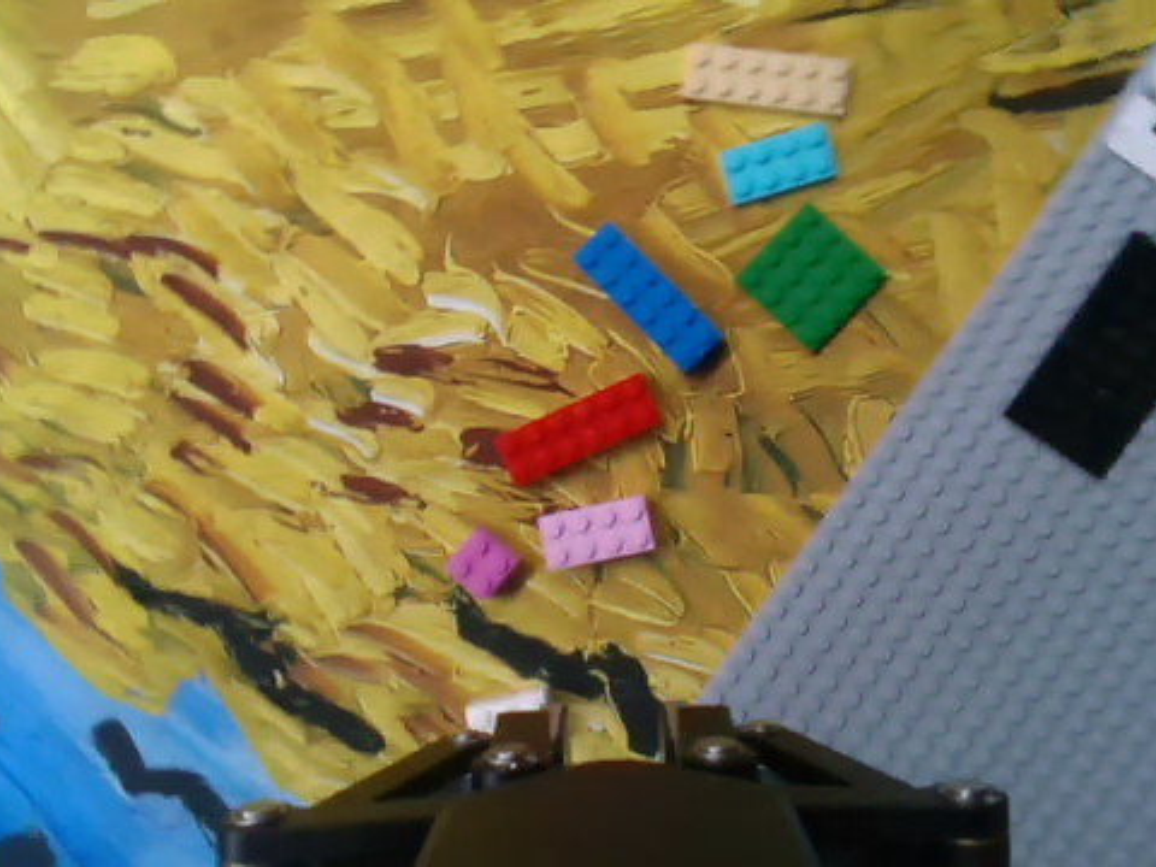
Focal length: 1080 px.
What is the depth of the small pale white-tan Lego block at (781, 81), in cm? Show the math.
True size ≈ 5.0 cm
Edge pixels: (684, 71), (847, 88)
Size in pixels = sqrt((847 - 684)^2 + (88 - 71)^2) = 164 px
Depth = focal length * true size / size in pixels = 1080 * 5.0 / 164 = 32.9 cm
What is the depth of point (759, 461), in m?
0.325
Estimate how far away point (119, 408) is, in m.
0.338
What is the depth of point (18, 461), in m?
0.339
